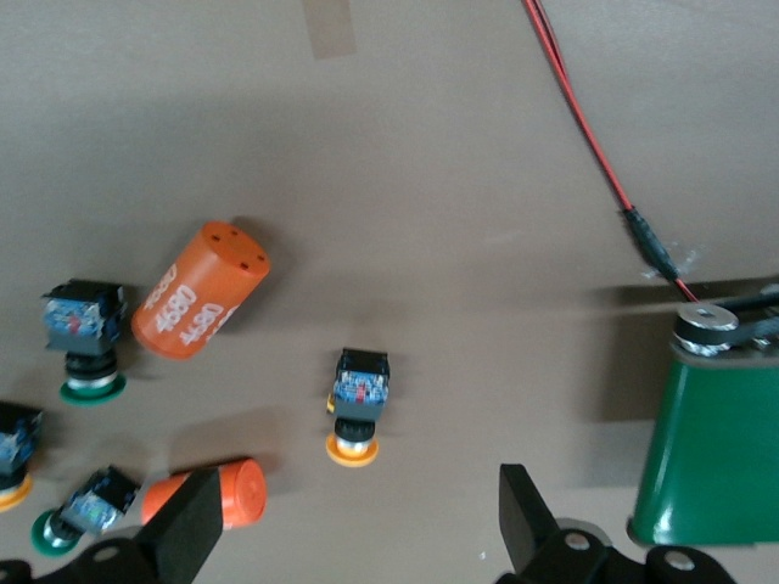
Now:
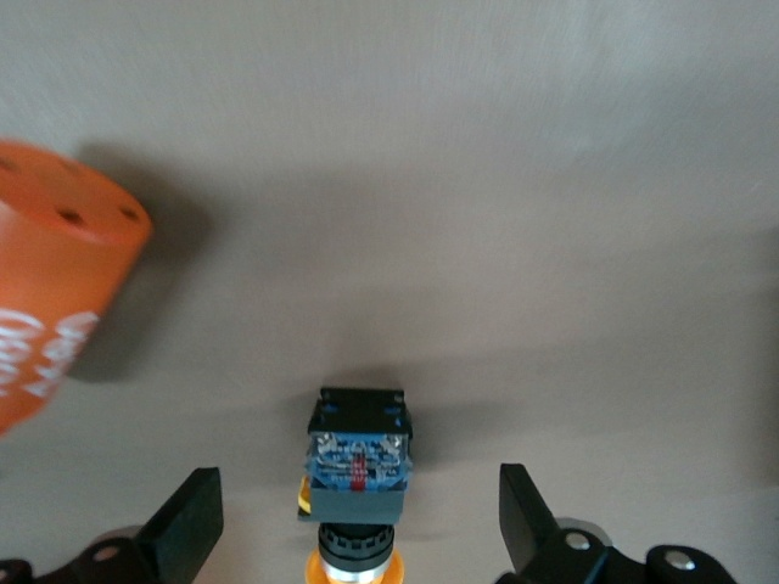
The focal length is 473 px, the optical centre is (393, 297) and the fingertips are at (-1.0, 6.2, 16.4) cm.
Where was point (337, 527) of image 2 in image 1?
[346, 419]
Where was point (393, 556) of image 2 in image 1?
[373, 440]
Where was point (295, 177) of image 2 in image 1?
[343, 240]
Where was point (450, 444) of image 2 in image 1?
[410, 384]
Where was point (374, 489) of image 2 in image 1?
[367, 403]
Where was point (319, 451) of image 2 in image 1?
[342, 379]
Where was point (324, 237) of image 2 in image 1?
[355, 272]
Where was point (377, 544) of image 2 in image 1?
[366, 430]
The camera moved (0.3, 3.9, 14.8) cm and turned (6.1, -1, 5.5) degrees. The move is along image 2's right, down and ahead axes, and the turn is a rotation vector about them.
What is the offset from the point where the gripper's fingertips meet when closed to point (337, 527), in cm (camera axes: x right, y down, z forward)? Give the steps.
Match in image 1: (346, 419)
Lens distortion: small
Corrected for the turn = (346, 419) rotated by (-6.1, 1, -5.5) degrees = (368, 478)
Parallax in y = 478 - 527 = -49 px
Pixels from centre = 478 - 297 = 181 px
Depth = (focal length × move down - pixels from centre × move ahead) / parallax = (473 × 3.9 - 181 × 14.8) / (-49) = (1844.7 - 2678.8) / (-49) = -834.1 / (-49) = 17.0 cm
Right of the camera = (x - centre x) × depth / focal length = (337 - 393) × 17.0 / 473 = -2.0 cm
Down from the camera = (y - centre y) × depth / focal length = (527 - 297) × 17.0 / 473 = 8.3 cm
Offset = (right, down, depth) - fingertips = (-2.0, 8.3, 17.0) - (-1.0, 6.2, 16.4) = (-1.0, 2.1, 0.6) cm
Between the fingers? no
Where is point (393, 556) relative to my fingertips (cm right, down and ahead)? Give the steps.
Match in image 1: (373, 440)
Lens distortion: small
Corrected for the turn = (373, 440) rotated by (-6.1, 1, -5.5) degrees = (397, 498)
Parallax in y = 498 - 556 = -58 px
Pixels from centre = 498 - 297 = 201 px
Depth = (focal length × move down - pixels from centre × move ahead) / parallax = (473 × 3.9 - 201 × 14.8) / (-58) = (1844.7 - 2974.8) / (-58) = -1130.1 / (-58) = 19.5 cm
Right of the camera = (x - centre x) × depth / focal length = (393 - 393) × 19.5 / 473 = 0.0 cm
Down from the camera = (y - centre y) × depth / focal length = (556 - 297) × 19.5 / 473 = 10.7 cm
Offset = (right, down, depth) - fingertips = (0.0, 10.7, 19.5) - (-1.0, 6.2, 16.4) = (1.0, 4.5, 3.1) cm
Between the fingers? no
